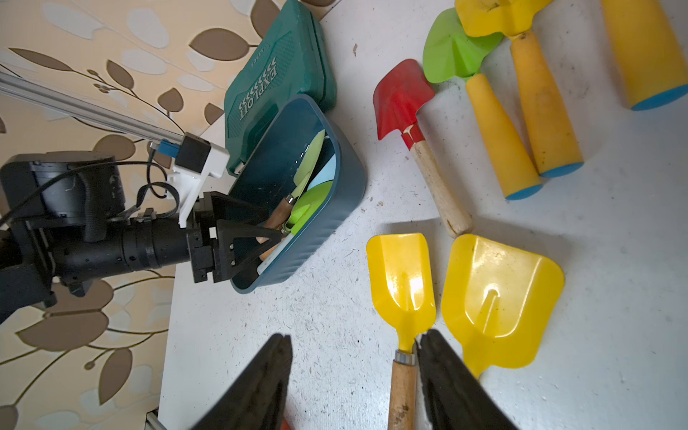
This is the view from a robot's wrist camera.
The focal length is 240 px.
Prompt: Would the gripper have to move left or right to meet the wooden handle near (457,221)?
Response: Pretty sure it's right.

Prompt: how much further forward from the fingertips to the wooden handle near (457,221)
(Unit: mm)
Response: Roughly 115 mm ahead of the tips.

